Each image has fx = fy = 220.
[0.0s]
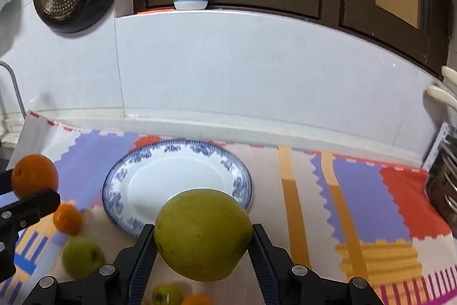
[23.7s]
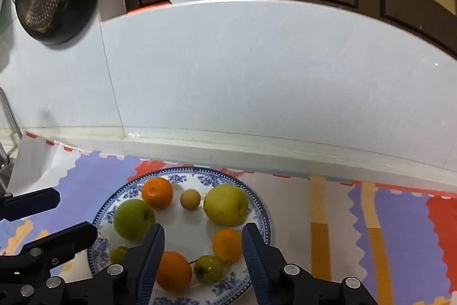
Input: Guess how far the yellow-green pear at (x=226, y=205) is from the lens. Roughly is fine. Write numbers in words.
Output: twenty-two centimetres
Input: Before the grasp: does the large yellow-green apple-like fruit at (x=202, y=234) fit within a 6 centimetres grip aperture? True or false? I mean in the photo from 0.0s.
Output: true
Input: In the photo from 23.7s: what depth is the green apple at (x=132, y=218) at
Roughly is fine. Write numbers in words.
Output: twenty-two centimetres
